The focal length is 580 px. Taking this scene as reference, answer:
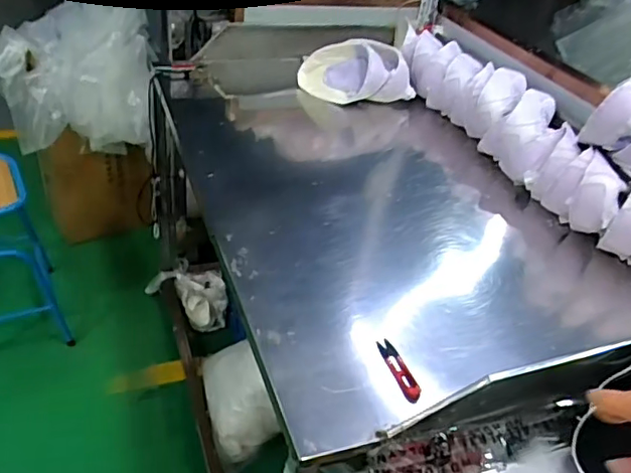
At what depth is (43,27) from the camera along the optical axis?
1.89 m

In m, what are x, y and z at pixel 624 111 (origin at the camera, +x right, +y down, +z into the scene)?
(0.558, -0.227, 1.065)

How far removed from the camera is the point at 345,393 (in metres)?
0.75

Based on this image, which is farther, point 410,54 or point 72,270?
point 72,270

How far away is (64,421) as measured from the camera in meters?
1.85

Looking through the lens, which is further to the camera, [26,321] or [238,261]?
[26,321]

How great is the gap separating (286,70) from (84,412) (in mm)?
1272

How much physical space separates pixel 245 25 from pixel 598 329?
1202 millimetres

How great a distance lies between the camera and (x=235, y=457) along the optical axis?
1538 mm

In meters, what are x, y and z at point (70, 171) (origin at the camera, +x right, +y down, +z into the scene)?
(-0.886, -0.235, 2.091)

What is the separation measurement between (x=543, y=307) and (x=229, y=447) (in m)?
0.89

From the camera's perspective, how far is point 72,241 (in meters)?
2.17

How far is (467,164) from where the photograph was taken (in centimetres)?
141.1

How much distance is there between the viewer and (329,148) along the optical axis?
6.844 feet

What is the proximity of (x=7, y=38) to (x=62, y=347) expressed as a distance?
1036 mm

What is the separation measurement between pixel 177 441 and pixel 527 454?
1.09 metres

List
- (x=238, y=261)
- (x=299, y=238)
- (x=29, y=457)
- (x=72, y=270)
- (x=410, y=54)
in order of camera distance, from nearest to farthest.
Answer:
1. (x=238, y=261)
2. (x=299, y=238)
3. (x=410, y=54)
4. (x=29, y=457)
5. (x=72, y=270)

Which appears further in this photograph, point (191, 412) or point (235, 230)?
point (191, 412)

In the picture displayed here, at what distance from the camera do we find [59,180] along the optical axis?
6.868ft

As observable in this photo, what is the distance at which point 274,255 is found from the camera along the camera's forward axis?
3.149 ft

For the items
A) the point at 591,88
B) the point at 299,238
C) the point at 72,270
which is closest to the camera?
the point at 299,238

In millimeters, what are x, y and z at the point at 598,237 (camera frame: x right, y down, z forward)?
(520, 1, 1083)

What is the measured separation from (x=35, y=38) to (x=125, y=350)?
1.06m
